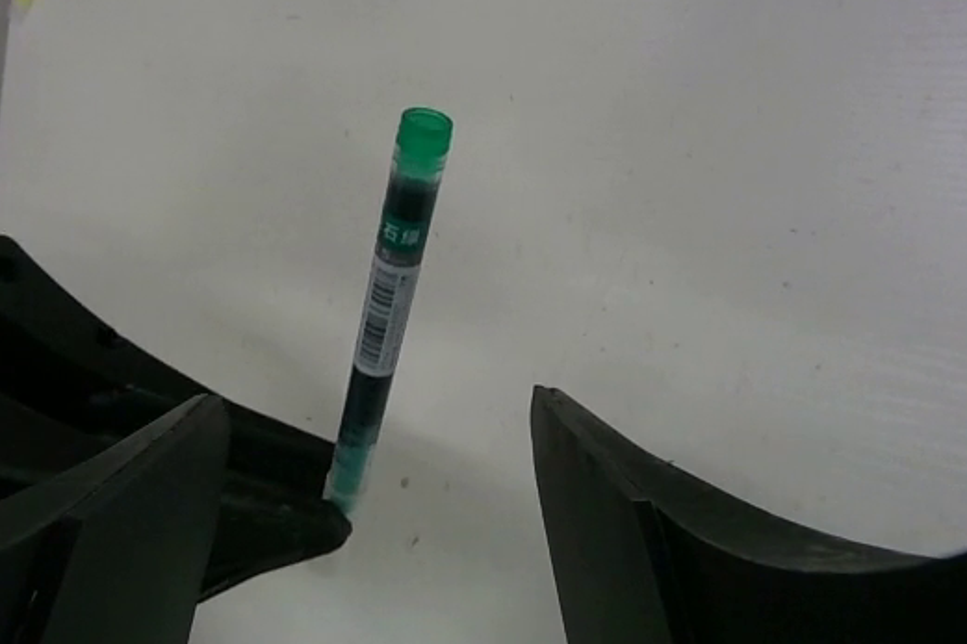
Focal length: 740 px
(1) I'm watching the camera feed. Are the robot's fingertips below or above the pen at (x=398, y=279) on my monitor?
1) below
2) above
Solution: 1
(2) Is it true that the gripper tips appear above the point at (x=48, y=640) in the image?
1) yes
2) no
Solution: 1
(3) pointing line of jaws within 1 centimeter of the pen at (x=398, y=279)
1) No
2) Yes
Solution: 1
